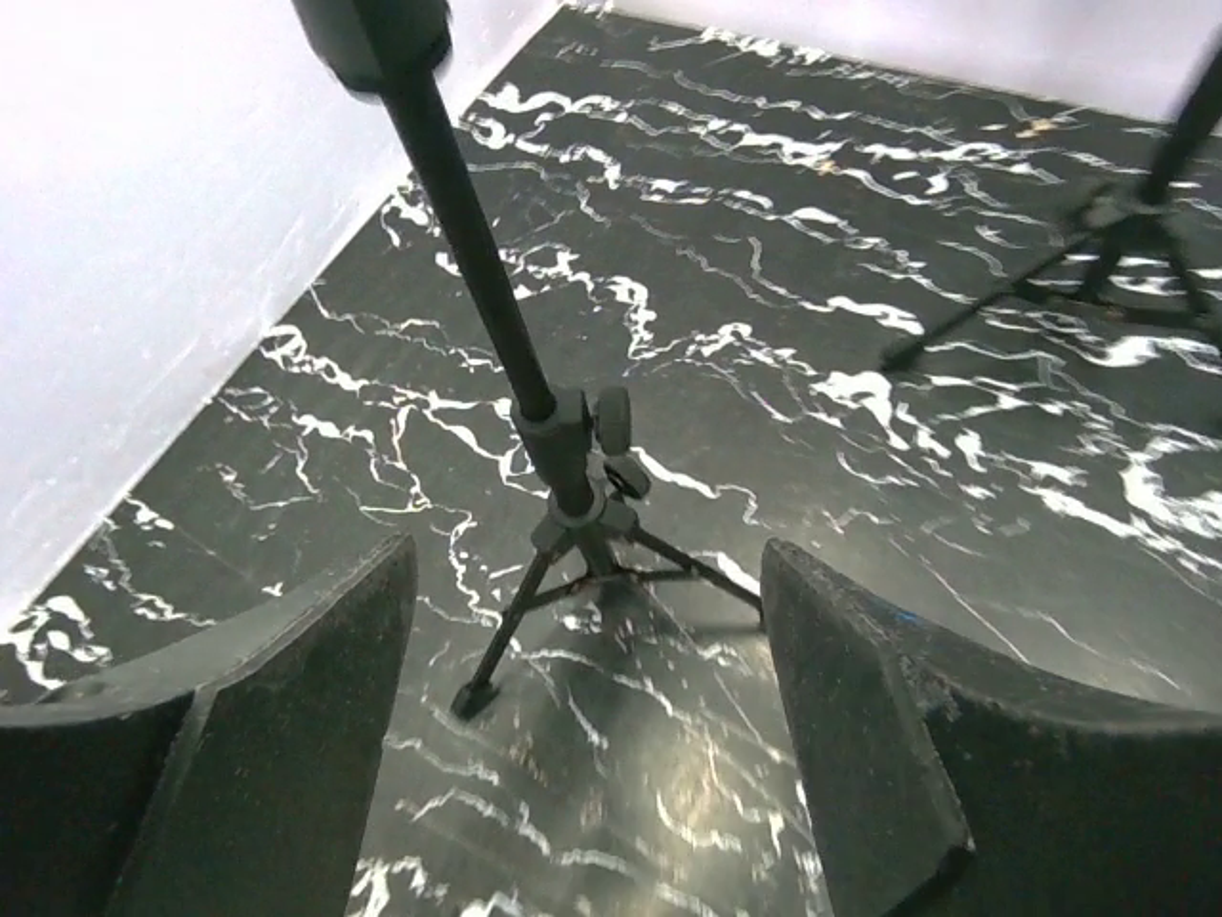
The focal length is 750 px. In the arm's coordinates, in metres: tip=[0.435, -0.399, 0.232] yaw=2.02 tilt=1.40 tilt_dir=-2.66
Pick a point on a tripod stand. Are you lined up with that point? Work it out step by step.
Tripod stand: at (384, 48)
Spot straight below the gripper: (662, 746)
Offset right in the picture ~ -0.022 m
Offset up in the picture ~ 0.060 m
Picture right, in the arm's axes = (cos(yaw), sin(yaw)) = (cos(2.02), sin(2.02)) = (-0.434, 0.901)
Picture up, in the arm's axes = (-sin(yaw), cos(yaw)) = (-0.901, -0.434)
Move = offset right * picture right + offset up * picture up = -0.022 * (-0.434, 0.901) + 0.060 * (-0.901, -0.434) = (-0.045, -0.046) m
Goal = tip + move = (0.435, -0.399) + (-0.045, -0.046) = (0.390, -0.445) m
Distance to move = sqrt((-0.045)**2 + (-0.046)**2) = 0.064 m
Lined up (within 0.02 m)? 0.064 >= 0.02, so no
